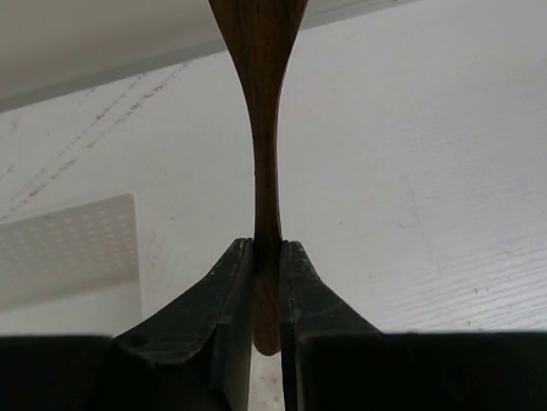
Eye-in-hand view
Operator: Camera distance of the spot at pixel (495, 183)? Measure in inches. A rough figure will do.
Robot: 12 inches or so.
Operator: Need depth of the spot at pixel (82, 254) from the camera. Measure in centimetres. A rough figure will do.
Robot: I'd say 27 centimetres.
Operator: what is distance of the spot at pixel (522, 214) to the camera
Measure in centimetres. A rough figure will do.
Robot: The depth is 29 centimetres.
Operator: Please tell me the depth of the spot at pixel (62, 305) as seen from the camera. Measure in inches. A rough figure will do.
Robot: The depth is 12 inches.
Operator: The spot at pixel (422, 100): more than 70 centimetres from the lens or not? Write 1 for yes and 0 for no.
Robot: 0
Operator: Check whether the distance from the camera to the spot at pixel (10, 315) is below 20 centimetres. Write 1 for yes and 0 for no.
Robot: 0
